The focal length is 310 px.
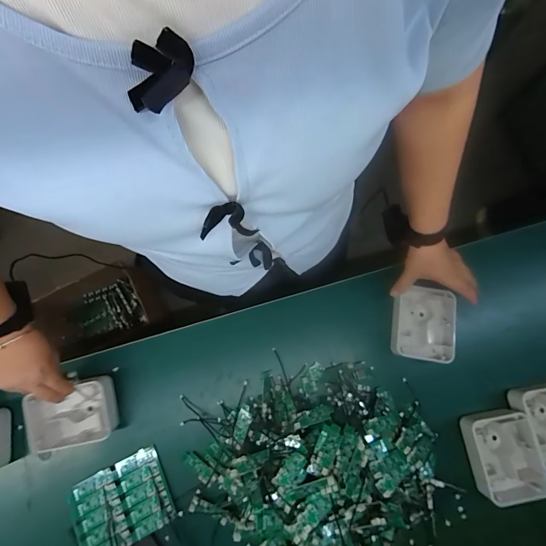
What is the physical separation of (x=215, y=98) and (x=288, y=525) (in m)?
0.53

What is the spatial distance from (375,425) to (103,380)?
0.46 m

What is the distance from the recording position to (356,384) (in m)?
0.56

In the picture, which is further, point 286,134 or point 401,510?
point 401,510

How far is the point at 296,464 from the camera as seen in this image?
0.46 meters

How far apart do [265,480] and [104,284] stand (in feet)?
3.03

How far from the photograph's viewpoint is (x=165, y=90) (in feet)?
0.54

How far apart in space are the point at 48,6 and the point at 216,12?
75 millimetres

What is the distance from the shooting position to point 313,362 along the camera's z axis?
0.57 meters

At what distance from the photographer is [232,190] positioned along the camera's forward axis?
229 millimetres

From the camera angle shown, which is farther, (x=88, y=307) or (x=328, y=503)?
(x=88, y=307)

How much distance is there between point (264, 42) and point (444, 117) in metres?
0.27

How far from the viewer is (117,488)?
518mm

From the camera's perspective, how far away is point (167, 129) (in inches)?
7.25

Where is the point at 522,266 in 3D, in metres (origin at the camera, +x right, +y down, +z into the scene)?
(0.588, -0.014, 0.744)

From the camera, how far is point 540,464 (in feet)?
1.62

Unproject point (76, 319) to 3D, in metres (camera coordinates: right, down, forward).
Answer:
(-0.729, 0.172, 1.167)

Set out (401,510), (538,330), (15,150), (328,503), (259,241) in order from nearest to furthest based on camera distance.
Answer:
(15,150) < (259,241) < (328,503) < (401,510) < (538,330)

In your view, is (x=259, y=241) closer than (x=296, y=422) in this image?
Yes

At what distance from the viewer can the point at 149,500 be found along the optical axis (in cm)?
51.8

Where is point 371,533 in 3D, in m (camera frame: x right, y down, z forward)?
(0.148, 0.393, 0.476)

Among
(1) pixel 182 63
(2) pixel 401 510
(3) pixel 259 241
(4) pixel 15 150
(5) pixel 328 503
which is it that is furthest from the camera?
(2) pixel 401 510

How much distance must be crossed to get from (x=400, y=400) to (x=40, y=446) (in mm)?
597
